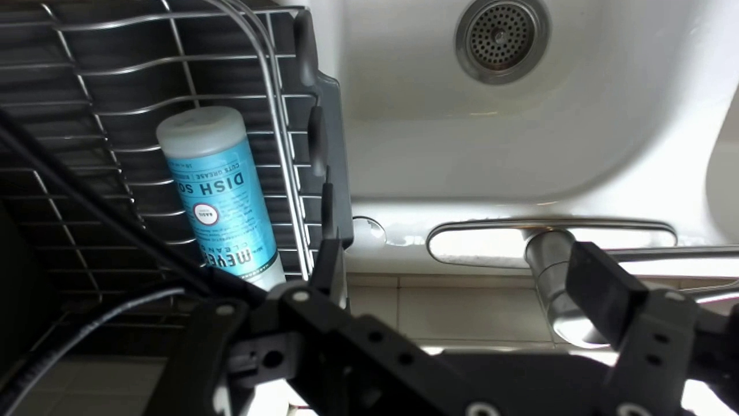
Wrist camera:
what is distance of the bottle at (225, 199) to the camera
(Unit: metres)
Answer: about 0.322 m
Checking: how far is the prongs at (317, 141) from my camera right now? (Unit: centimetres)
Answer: about 29.9 cm
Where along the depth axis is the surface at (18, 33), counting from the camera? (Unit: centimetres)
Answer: about 32.3 cm
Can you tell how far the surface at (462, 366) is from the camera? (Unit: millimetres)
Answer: about 91 mm
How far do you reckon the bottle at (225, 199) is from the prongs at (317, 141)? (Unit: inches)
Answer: about 3.4 in
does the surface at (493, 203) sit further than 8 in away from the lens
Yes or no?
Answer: yes
